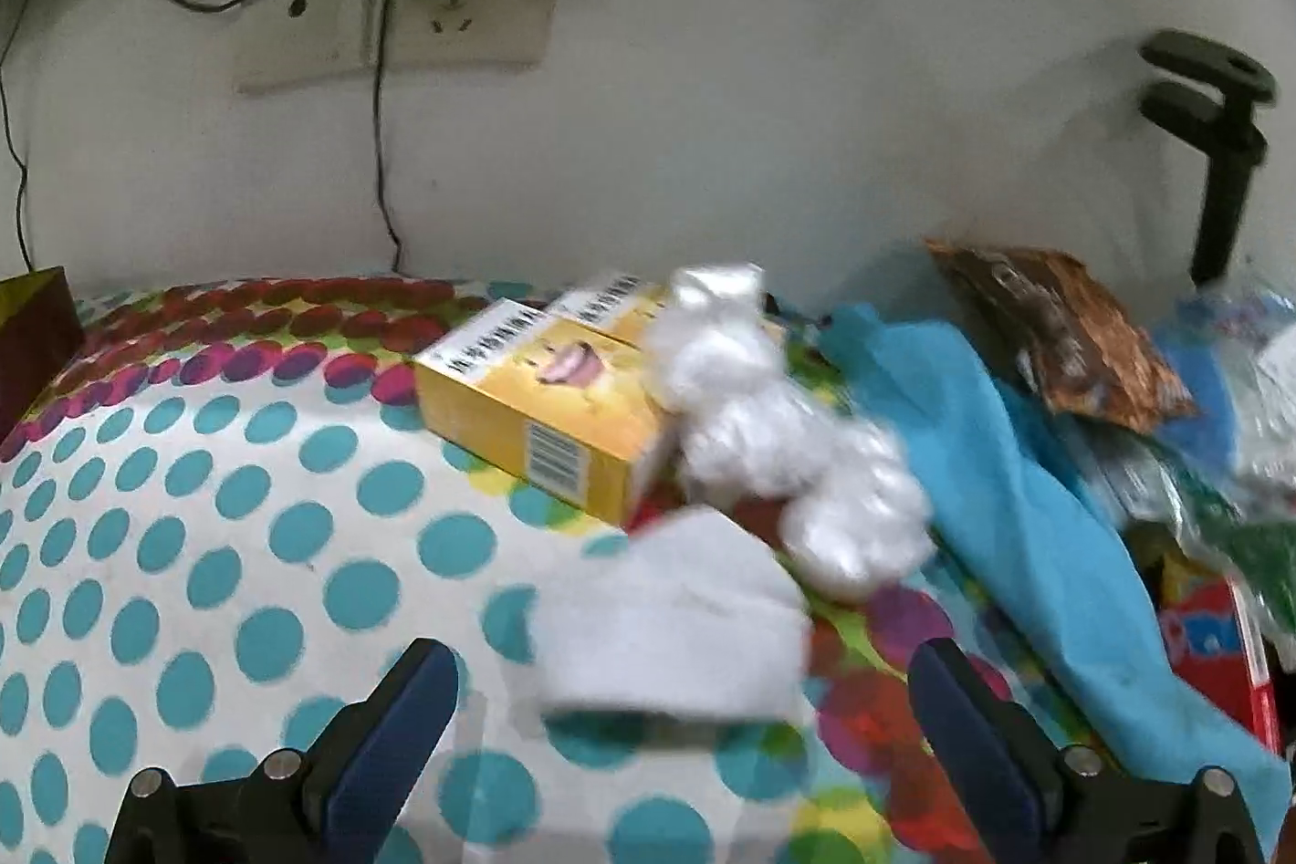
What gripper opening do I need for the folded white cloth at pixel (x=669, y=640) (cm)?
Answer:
I'd say 6.2 centimetres.
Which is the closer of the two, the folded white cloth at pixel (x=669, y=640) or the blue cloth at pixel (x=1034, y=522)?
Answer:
The folded white cloth is the nearer one.
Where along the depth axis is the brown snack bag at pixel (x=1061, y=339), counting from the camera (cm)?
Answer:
I'd estimate 19.0 centimetres.
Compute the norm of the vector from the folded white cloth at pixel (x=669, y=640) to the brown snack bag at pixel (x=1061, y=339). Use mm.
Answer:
roughly 201 millimetres
